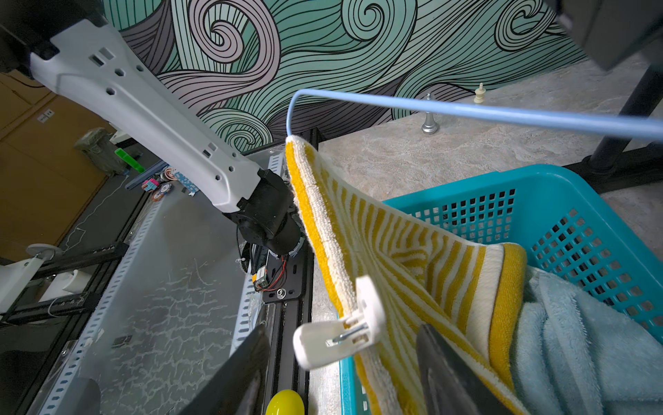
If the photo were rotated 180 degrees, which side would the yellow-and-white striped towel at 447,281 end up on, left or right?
Left
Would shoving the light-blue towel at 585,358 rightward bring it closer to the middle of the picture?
No
